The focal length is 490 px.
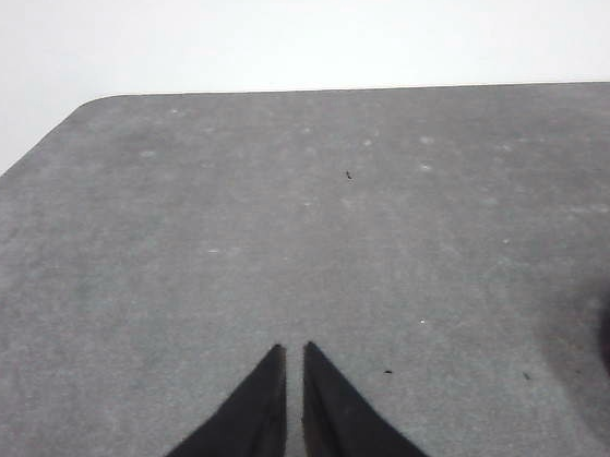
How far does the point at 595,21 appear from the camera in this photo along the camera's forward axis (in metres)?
0.683

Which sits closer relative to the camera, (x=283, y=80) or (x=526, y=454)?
(x=526, y=454)

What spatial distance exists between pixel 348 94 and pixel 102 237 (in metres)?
0.424

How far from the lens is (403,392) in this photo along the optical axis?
10.13 inches

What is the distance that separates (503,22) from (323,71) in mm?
247

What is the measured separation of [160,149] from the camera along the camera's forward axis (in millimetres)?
540

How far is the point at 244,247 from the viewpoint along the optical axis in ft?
1.229

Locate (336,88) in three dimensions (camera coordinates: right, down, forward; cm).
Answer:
(4.5, -20.0, 71.6)

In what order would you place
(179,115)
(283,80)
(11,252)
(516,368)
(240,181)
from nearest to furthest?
(516,368) < (11,252) < (240,181) < (179,115) < (283,80)

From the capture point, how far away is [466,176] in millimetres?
471

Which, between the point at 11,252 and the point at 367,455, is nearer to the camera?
the point at 367,455

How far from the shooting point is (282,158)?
514mm

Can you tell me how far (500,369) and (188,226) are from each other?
9.97 inches

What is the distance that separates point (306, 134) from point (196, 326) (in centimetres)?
32.4

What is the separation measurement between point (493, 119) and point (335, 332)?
41.4 centimetres

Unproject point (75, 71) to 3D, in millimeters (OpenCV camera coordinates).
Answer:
(-317, -218, 689)

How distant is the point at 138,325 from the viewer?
30.4cm

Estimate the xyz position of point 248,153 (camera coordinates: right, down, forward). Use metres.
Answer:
(-0.061, -0.081, 0.529)

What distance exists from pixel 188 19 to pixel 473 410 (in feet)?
1.977

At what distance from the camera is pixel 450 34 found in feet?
2.245

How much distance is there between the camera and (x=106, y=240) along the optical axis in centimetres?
38.7

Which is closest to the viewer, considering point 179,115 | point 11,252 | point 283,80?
point 11,252

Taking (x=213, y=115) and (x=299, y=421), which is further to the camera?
(x=213, y=115)
